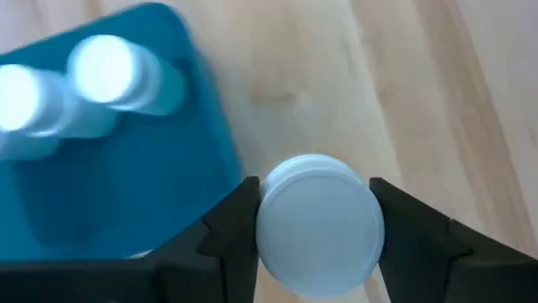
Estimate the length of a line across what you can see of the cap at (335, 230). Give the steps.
Physical size ~ 3.4 cm
Opposite edges: (257, 213), (383, 241)
Size in pixels = sqrt((383 - 257)**2 + (241 - 213)**2) = 129 px
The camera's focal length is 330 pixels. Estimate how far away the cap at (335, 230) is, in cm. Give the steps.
Distance from the camera = focal length * physical size / size in pixels = 330 * 3.4 / 129 = 8.7 cm
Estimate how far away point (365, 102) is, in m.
0.234
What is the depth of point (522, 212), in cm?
22.9
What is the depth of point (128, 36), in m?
0.180
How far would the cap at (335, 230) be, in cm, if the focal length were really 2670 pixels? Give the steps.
Distance from the camera = focal length * physical size / size in pixels = 2670 * 3.4 / 129 = 70.4 cm
